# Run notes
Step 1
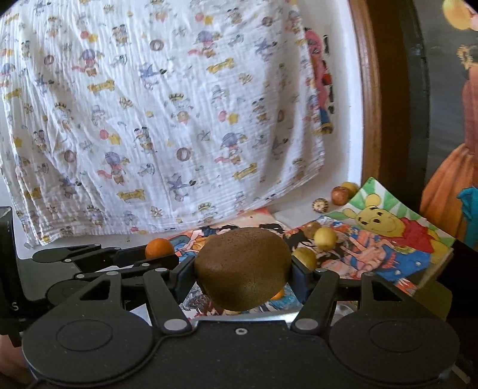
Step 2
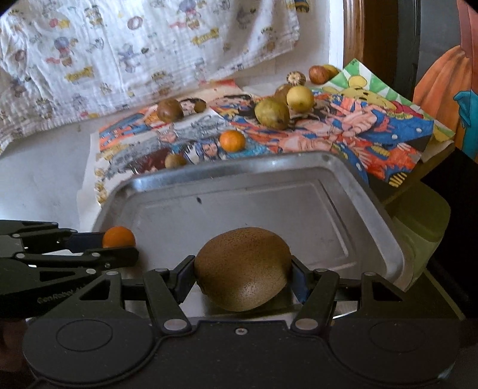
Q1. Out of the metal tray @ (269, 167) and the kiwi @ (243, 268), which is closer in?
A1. The kiwi

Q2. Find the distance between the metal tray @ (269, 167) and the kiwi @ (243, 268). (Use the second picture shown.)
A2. Around 178 millimetres

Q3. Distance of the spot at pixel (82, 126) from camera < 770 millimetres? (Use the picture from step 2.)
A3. Yes

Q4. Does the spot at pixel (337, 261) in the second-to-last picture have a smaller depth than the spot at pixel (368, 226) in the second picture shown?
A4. No

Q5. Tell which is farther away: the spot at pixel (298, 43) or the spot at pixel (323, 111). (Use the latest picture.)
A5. The spot at pixel (298, 43)

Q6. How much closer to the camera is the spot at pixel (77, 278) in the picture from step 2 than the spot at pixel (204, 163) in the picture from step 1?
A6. 446 millimetres

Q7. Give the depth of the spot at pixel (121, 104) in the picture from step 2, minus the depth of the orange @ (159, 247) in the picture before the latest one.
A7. 212 millimetres

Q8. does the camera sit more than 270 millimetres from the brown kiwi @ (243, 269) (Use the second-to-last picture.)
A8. No

